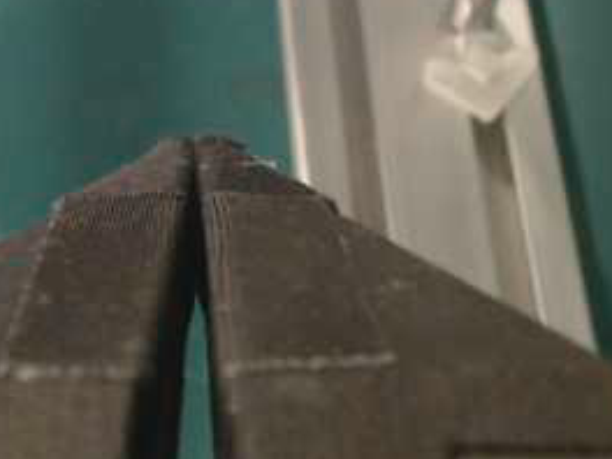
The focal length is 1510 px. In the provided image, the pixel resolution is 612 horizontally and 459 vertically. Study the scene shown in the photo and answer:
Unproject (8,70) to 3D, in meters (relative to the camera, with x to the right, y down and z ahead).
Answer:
(-0.077, -0.041, 0.386)

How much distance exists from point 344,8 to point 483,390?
29.5 cm

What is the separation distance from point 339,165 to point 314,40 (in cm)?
3.5

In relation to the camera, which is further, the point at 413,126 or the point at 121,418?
the point at 413,126

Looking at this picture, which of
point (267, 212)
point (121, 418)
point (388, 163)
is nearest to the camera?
point (121, 418)

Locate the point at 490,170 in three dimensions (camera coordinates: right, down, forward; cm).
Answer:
(4.3, -1.4, 35.3)

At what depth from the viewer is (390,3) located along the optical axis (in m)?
0.368

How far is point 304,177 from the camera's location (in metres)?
0.354

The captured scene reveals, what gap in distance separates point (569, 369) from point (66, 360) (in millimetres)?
32

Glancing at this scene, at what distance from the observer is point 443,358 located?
91mm

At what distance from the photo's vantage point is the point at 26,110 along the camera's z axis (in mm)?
380

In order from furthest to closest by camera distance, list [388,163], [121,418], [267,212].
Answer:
1. [388,163]
2. [267,212]
3. [121,418]

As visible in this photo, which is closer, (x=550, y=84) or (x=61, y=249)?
(x=61, y=249)

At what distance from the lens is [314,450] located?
0.082m

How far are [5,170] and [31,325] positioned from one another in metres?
0.278

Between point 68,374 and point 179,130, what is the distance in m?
0.283

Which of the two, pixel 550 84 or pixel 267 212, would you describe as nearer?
pixel 267 212

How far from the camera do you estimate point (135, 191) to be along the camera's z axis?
13.2 centimetres

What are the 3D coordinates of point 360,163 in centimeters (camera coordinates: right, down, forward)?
(1.3, -1.6, 35.5)

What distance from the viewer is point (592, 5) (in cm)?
39.1

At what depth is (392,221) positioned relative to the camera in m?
0.345

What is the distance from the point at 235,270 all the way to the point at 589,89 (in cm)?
28.4

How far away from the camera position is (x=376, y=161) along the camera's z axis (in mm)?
355
